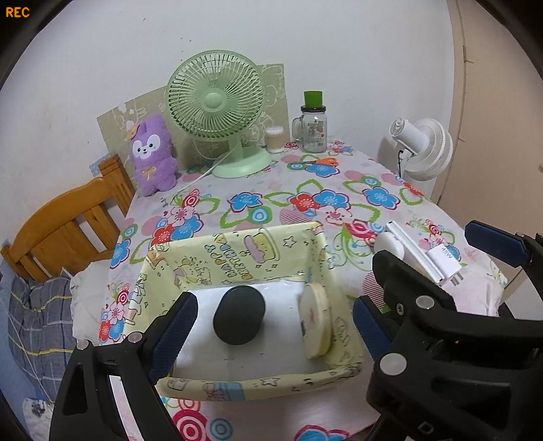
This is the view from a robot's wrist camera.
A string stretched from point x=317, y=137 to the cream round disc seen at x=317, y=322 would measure 20.7 inches.
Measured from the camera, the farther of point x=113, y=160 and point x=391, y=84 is point x=391, y=84.
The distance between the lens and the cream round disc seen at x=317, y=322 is 6.4 inches.
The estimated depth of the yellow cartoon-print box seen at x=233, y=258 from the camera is 9.1 inches.
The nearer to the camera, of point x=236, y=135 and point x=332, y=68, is point x=236, y=135.
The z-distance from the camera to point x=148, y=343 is 2.7 inches.
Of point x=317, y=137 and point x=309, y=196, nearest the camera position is point x=309, y=196.
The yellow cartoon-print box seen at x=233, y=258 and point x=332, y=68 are 27.9 inches apart.
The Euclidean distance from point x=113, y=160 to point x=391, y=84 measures 41.9 inches.
